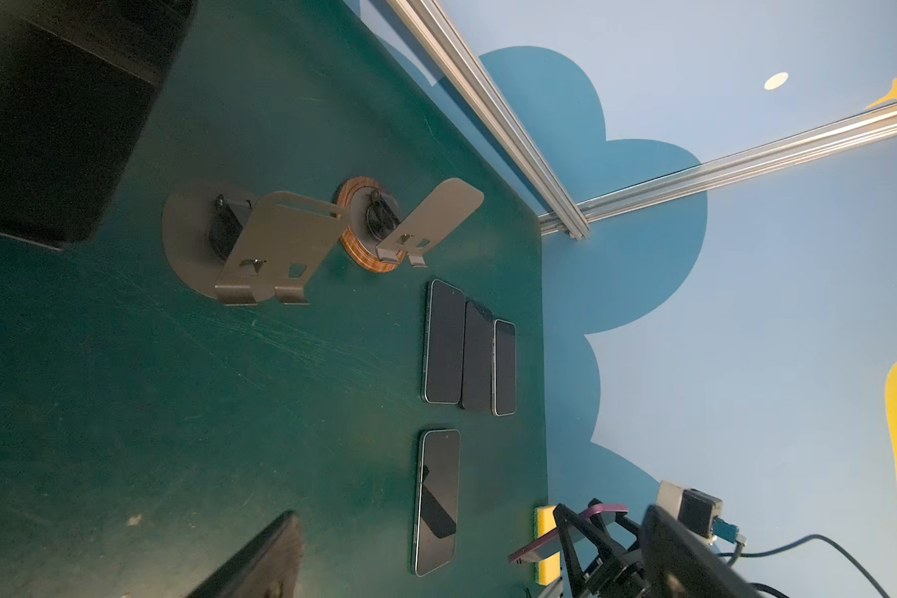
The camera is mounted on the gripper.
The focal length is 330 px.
Where along the depth axis is the wooden disc, counting from the camera? In centimeters, please. No need to be exact. Answer in JSON. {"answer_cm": 33}
Is the wooden disc right of the gripper or left of it? Answer in JSON. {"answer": "left"}
